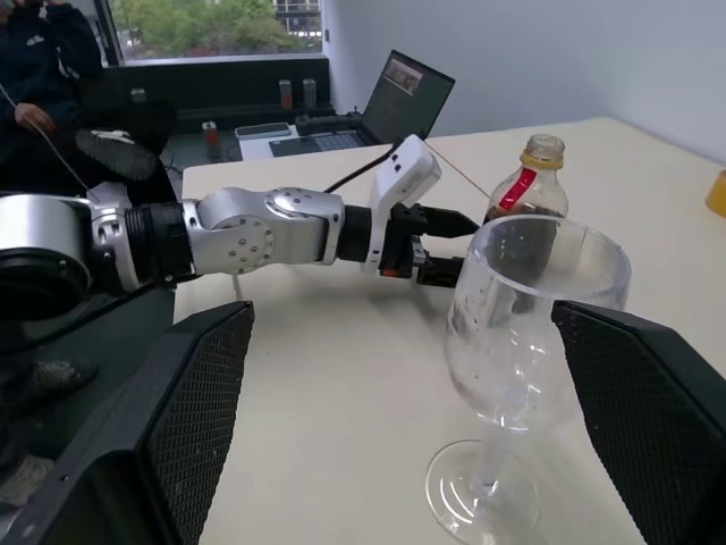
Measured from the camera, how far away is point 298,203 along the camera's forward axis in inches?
13.51

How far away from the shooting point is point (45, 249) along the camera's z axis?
0.263 metres

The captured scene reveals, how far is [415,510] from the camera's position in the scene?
0.263 metres

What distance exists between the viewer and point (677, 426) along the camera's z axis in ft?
0.212

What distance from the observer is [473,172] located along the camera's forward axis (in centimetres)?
61.3

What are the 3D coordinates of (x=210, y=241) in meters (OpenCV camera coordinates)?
(-0.106, -0.022, 0.320)

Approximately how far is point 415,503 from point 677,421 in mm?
233

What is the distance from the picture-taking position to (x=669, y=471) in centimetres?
6.6

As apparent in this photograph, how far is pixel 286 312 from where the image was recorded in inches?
15.48

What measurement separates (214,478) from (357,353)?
0.281 m

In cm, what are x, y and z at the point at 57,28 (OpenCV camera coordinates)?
(-70.5, -57.1, 103.3)

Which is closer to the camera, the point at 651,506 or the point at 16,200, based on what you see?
the point at 651,506

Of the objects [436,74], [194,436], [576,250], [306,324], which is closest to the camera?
[194,436]

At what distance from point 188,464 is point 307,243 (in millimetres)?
289

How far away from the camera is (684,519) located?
0.208 ft

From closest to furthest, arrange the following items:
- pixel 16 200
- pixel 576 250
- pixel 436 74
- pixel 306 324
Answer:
pixel 576 250
pixel 16 200
pixel 306 324
pixel 436 74

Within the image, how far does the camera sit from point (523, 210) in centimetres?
36.6

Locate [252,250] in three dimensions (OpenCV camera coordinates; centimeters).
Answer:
(-8.0, -1.7, 33.8)

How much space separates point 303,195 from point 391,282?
0.423 ft

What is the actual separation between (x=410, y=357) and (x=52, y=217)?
0.267m

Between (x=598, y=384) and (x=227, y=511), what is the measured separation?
0.242 metres

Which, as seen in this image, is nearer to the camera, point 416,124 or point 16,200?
point 16,200

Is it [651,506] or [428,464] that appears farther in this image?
[428,464]
